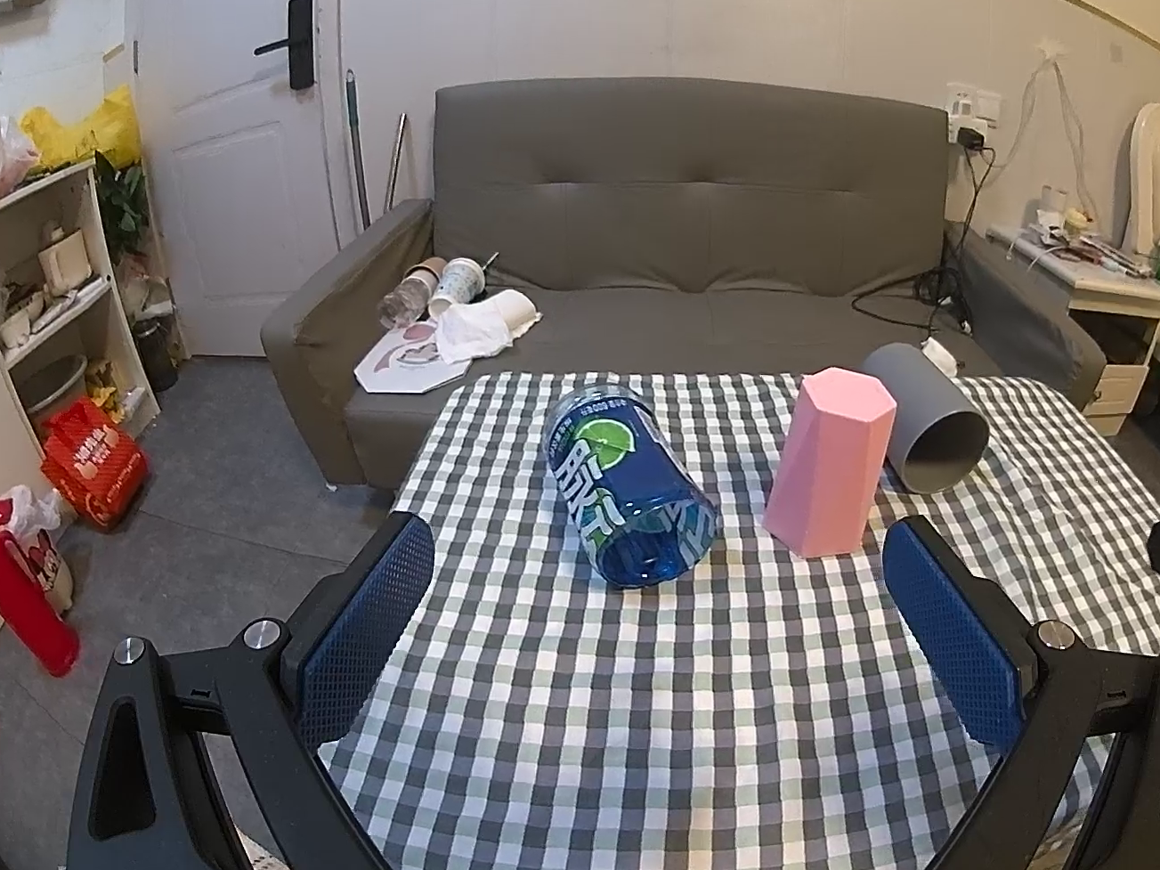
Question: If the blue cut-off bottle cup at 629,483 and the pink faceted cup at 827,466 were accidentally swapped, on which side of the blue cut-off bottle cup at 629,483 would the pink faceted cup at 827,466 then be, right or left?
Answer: left

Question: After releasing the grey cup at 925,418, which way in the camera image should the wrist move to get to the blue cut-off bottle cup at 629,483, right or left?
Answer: left

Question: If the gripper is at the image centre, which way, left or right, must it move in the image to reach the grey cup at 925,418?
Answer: right

